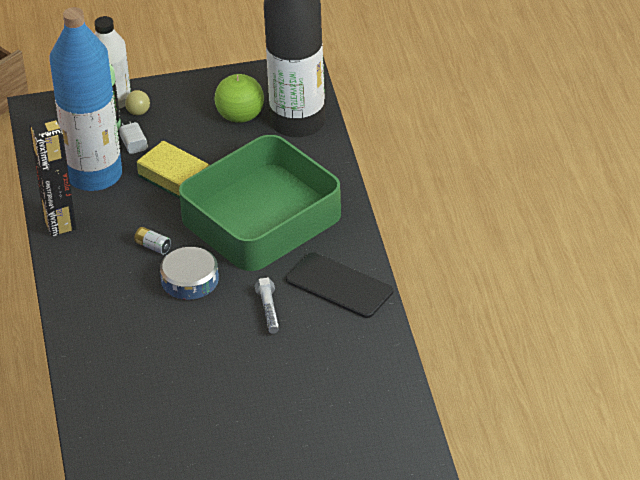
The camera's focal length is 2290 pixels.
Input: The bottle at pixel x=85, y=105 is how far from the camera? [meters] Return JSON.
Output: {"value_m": 3.44}
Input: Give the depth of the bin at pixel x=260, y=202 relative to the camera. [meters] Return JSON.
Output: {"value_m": 3.52}
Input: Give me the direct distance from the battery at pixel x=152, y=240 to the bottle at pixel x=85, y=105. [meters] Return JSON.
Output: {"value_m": 0.23}
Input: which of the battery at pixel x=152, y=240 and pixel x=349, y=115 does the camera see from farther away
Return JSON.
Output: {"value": "pixel x=349, y=115"}
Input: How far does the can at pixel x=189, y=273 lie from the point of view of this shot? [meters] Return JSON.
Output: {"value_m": 3.36}
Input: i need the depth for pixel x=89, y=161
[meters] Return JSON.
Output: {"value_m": 3.52}
